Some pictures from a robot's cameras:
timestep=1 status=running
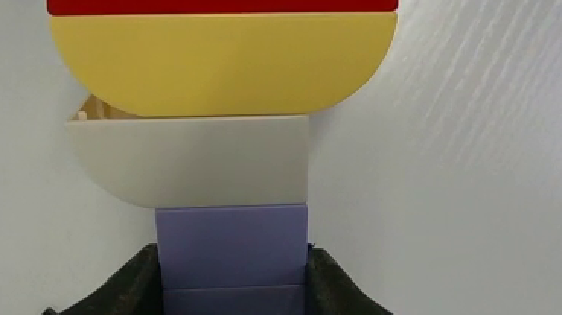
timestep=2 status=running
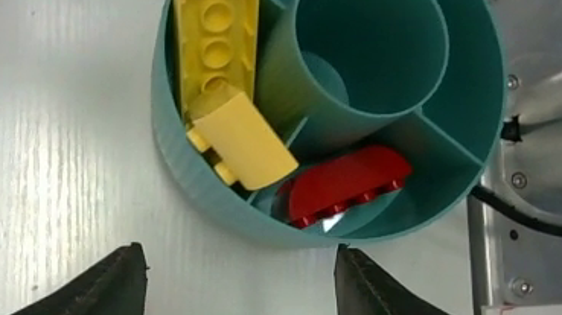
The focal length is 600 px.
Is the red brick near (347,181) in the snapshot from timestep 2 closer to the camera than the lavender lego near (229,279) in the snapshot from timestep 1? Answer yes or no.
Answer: no
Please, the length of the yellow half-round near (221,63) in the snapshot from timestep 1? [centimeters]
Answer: approximately 5.8 centimetres
